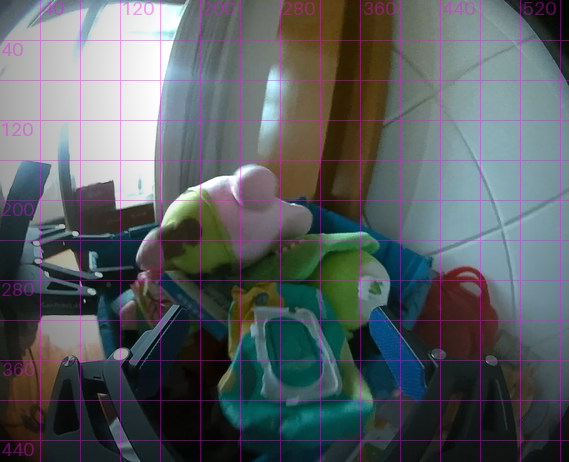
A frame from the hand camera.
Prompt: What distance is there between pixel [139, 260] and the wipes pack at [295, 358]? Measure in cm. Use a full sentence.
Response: distance from pixel [139, 260] to the wipes pack at [295, 358] is roughly 18.7 cm

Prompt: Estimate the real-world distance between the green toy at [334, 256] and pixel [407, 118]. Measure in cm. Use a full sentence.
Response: The distance separating the green toy at [334, 256] and pixel [407, 118] is roughly 54.7 cm.

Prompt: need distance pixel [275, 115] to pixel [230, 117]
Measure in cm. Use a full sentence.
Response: Pixel [230, 117] lies at a distance from pixel [275, 115] of about 59.9 cm.

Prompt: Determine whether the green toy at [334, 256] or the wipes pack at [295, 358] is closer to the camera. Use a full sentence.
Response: In this photo, of the green toy at [334, 256] and the wipes pack at [295, 358], the one closer to the camera is the wipes pack.

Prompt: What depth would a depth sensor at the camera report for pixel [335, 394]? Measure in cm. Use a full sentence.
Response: From the lens, pixel [335, 394] is about 12.3 cm away.

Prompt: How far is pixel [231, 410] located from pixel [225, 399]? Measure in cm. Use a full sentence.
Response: The segment joining pixel [231, 410] and pixel [225, 399] has a length of 1.0 cm.

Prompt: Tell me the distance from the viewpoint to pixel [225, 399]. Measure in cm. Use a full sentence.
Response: From the lens, pixel [225, 399] is about 11.1 cm away.

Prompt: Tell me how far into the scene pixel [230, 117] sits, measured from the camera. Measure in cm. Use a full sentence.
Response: The estimated depth of pixel [230, 117] from the camera is 110.6 cm.

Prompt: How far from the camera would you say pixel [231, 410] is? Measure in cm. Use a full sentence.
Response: The z-distance from the camera to pixel [231, 410] is 10.2 cm.

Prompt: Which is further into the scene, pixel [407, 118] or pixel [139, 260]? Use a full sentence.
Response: Between pixel [407, 118] and pixel [139, 260], the more distant from the lens is pixel [407, 118].

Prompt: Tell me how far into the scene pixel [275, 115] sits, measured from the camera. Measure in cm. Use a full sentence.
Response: The distance from the camera to pixel [275, 115] is 66.1 cm.

